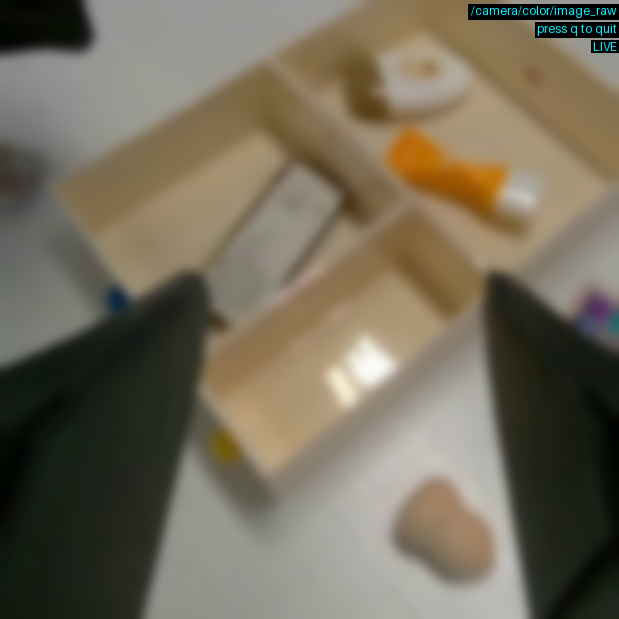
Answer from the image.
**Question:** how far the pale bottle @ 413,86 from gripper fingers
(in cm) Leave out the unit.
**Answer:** 41.6

